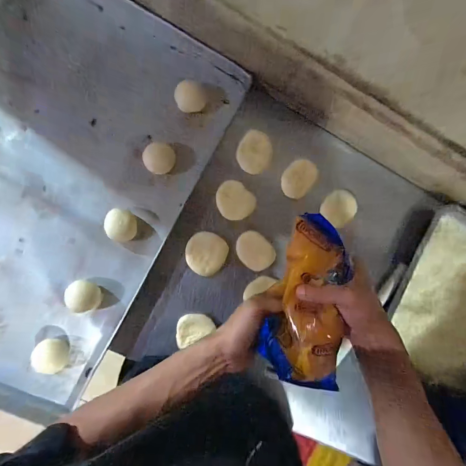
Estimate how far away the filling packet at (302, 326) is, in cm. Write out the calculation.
Edges: (317, 213), (294, 385)
Actual size ~ 20.7 cm
Size in pixels = sqrt((317 - 294)**2 + (385 - 213)**2) = 174 px
Focal length ~ 290 px
Depth = focal length * actual size / size in pixels = 290 * 20.7 / 174 = 34.5 cm
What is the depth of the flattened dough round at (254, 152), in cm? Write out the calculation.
Edges: (253, 129), (253, 175)
Actual size ~ 8.5 cm
Size in pixels = 175 - 129 = 46 px
Depth = focal length * actual size / size in pixels = 290 * 8.5 / 46 = 53.6 cm
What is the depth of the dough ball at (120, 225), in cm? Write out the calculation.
Edges: (119, 208), (120, 242)
Actual size ~ 5.9 cm
Size in pixels = sqrt((120 - 119)**2 + (242 - 208)**2) = 34 px
Depth = focal length * actual size / size in pixels = 290 * 5.9 / 34 = 50.3 cm
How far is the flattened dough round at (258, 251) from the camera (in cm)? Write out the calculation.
Edges: (239, 236), (269, 266)
Actual size ~ 8.1 cm
Size in pixels = sqrt((269 - 239)**2 + (266 - 236)**2) = 42 px
Depth = focal length * actual size / size in pixels = 290 * 8.1 / 42 = 55.9 cm
